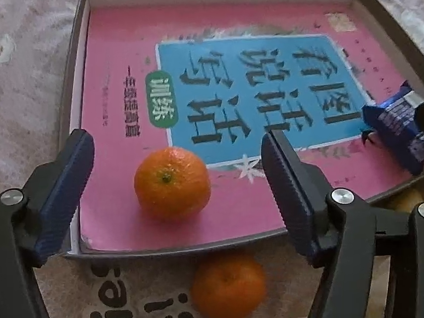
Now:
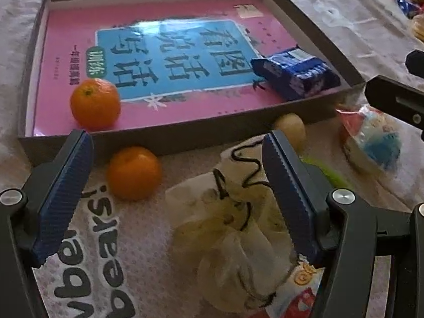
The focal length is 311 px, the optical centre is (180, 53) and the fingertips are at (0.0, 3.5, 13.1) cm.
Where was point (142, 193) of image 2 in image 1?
[239, 312]
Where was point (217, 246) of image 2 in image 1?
out of view
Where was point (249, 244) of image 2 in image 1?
out of view
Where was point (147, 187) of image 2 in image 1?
[246, 305]
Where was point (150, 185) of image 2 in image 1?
[250, 303]
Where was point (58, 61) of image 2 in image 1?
[106, 94]
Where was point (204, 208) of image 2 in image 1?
out of view
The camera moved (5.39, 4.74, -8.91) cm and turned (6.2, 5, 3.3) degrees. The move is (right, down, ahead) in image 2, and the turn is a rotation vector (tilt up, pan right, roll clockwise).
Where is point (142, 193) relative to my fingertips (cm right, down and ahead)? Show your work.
Same point in image 1: (239, 312)
Lens distortion: too large to triangulate
Depth ≈ 18.9 cm
Right of the camera ≈ -2.5 cm
Down from the camera ≈ 9.2 cm
Offset = (right, down, depth) - fingertips = (-2.5, 9.2, 18.9) - (0.0, 3.5, 13.1) = (-2.5, 5.7, 5.8) cm
Is that point where the fingertips would close? no
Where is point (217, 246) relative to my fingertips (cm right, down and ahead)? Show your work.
Same point in image 1: out of view, so can't triangulate
Depth ≈ 13.6 cm
Right of the camera ≈ 1.9 cm
Down from the camera ≈ 9.8 cm
Offset = (right, down, depth) - fingertips = (1.9, 9.8, 13.6) - (0.0, 3.5, 13.1) = (1.9, 6.3, 0.5) cm
Is that point where the fingertips would close? no
